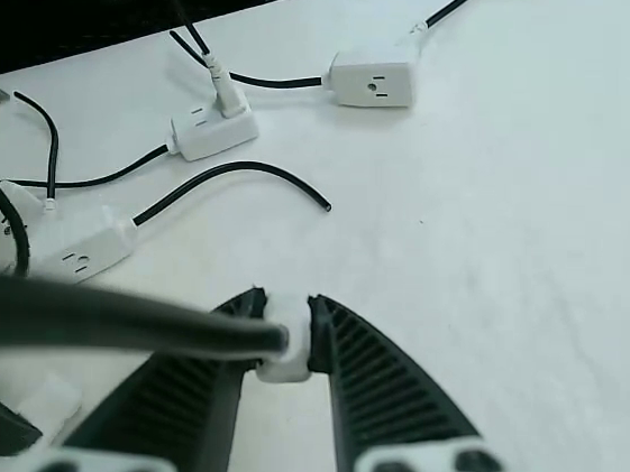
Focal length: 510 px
[request] Which is nearer to the camera, would you say: point <227, 221> or the white table seen at <500, 251>?
[reply] white table seen at <500, 251>
[request] How far is the white table seen at <500, 251> from the small white two-prong plug seen at <281, 364> (centimetres)? Just the number.
[reply] 14.5
[request] So is the small white two-prong plug seen at <281, 364> further from the camera than 20 cm, would you say? Return a boolean.
[reply] false
[request] Would you say point <615, 138> is behind point <486, 414>, depth-wise, from the camera's view? Return a boolean.
[reply] true
[request] How far is point <358, 297> from where the picture was taken (centimetres)? Just the number.
[reply] 23.3
